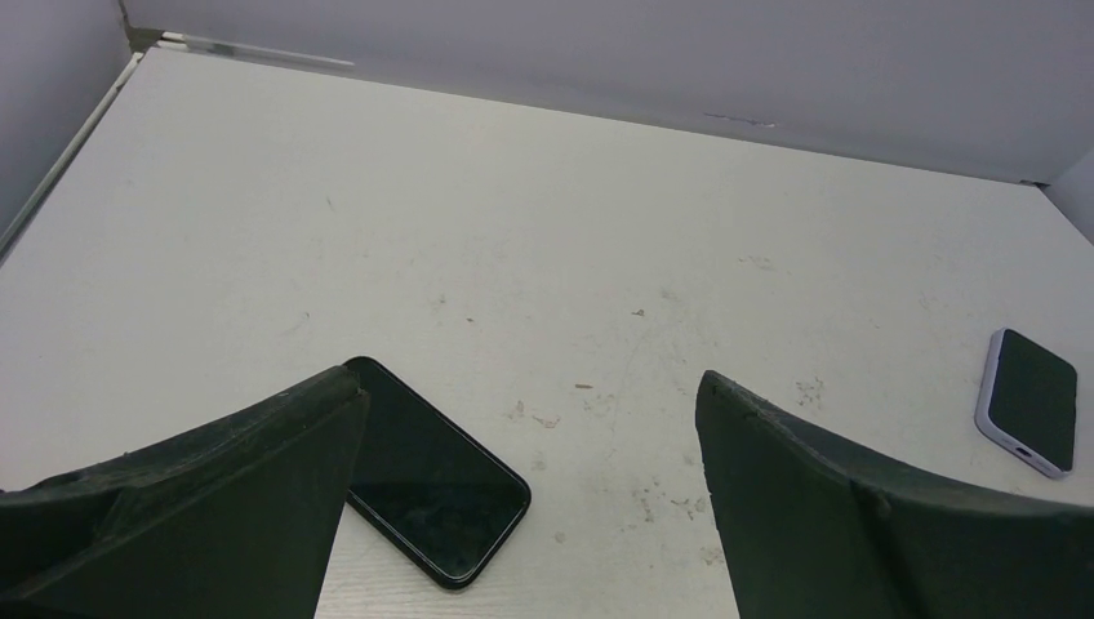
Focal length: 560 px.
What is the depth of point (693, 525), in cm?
36.0
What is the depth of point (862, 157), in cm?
75.7
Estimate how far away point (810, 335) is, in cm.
49.1
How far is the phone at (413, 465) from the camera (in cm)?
32.7
